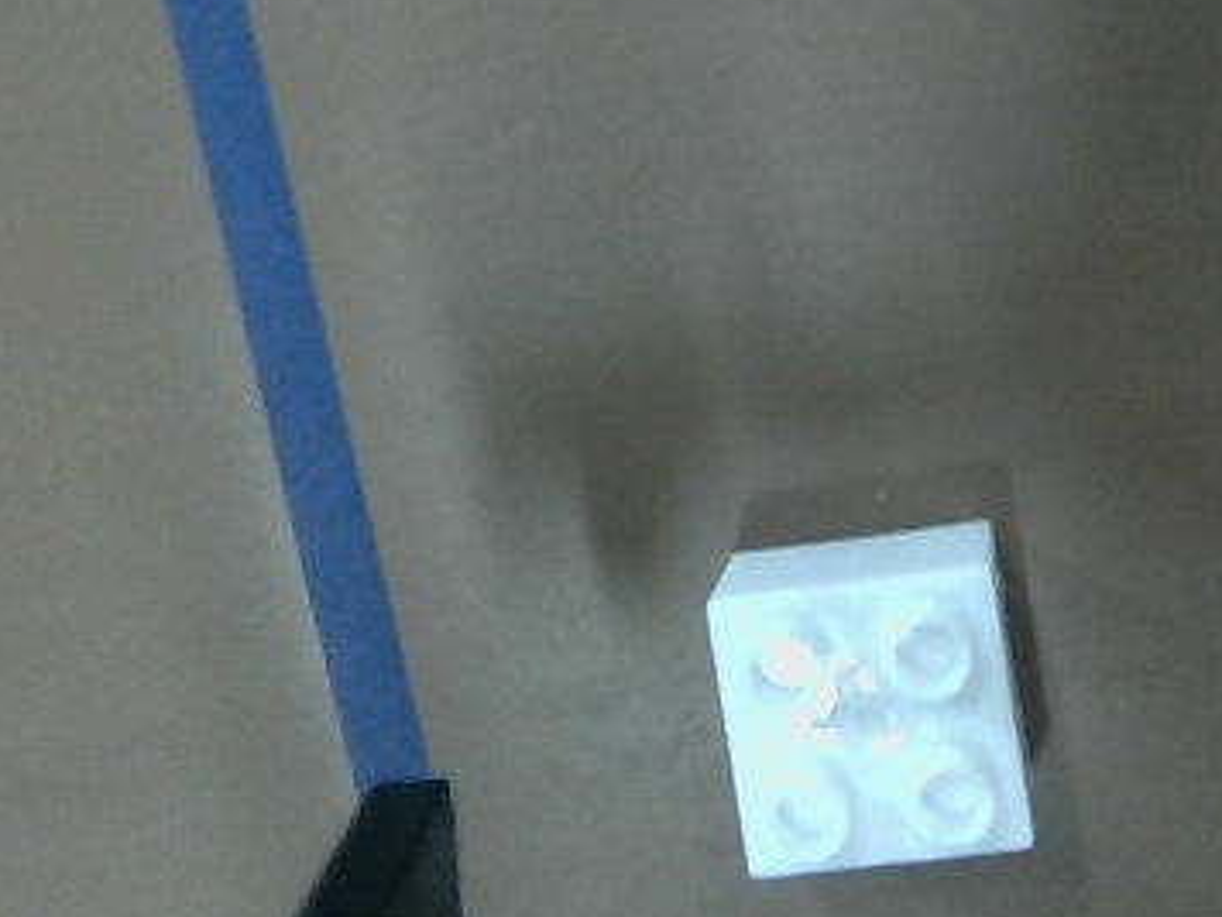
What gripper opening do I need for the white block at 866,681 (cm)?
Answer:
3.2 centimeters
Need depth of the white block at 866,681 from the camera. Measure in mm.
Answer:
176 millimeters
